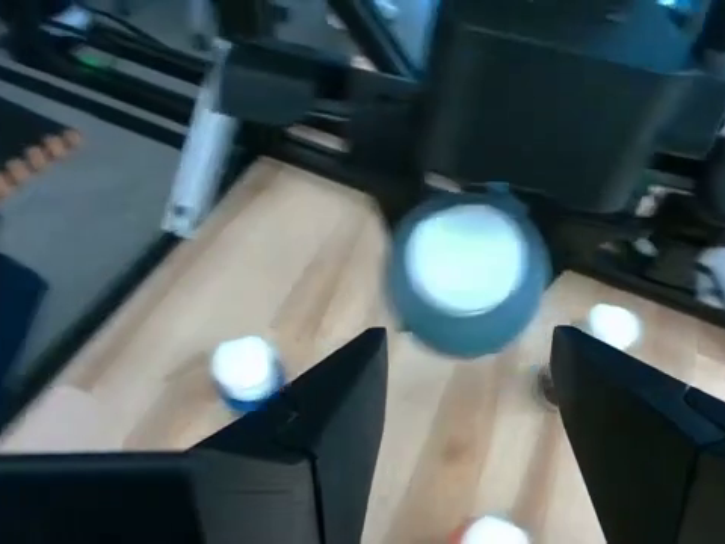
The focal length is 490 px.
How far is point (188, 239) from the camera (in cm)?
38.3
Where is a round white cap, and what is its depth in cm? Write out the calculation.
Position in the image: (468, 244)
Endpoints: (456, 206), (478, 312)
Size in pixels = √((478 − 456)² + (312 − 206)²) = 108 px
Physical size ≈ 2.8 cm
Depth = focal length × physical size ÷ size in pixels = 490 × 2.8 ÷ 108 = 12.7 cm
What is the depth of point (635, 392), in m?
0.073
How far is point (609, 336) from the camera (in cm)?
27.0
